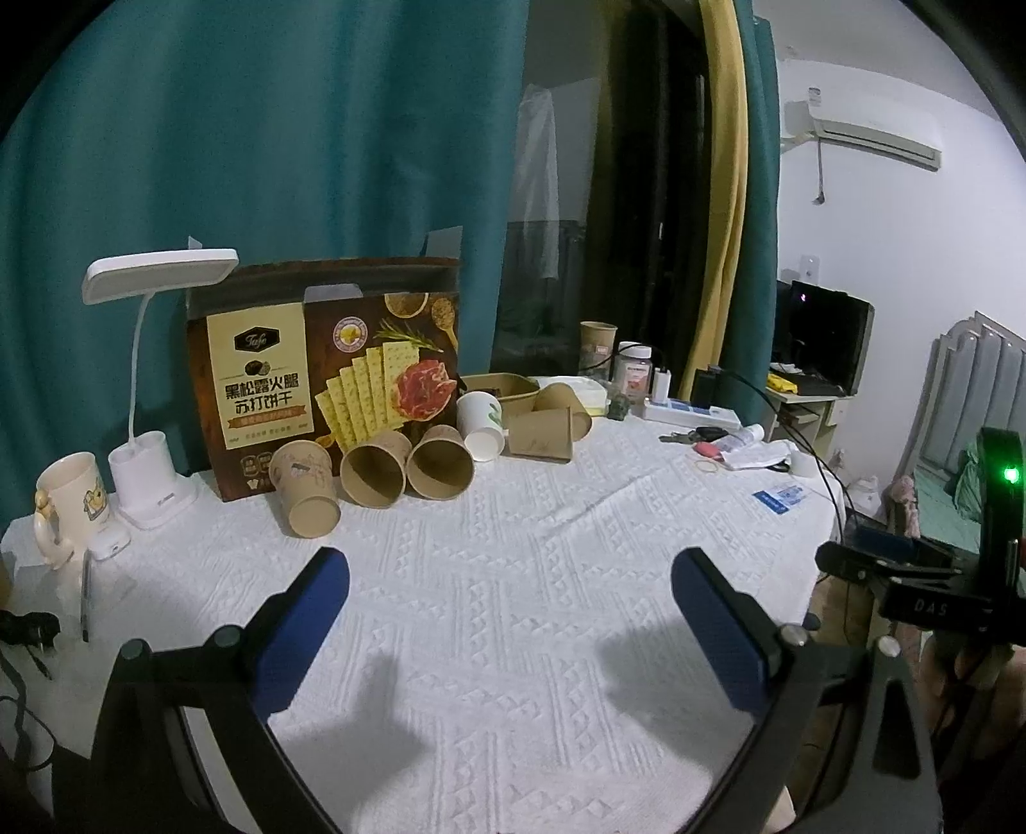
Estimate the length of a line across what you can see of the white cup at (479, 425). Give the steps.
Physical size: about 10.4 cm
Edge pixels: (475, 390), (485, 461)
Size in pixels = sqrt((485 - 475)^2 + (461 - 390)^2) = 72 px
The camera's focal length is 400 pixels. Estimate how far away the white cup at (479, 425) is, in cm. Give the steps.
Depth = focal length * physical size / size in pixels = 400 * 10.4 / 72 = 57.8 cm
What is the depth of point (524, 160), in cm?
128.3
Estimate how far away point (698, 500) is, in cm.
46.6
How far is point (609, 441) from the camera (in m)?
0.611
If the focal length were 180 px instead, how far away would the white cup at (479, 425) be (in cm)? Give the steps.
Depth = focal length * physical size / size in pixels = 180 * 10.4 / 72 = 26.0 cm
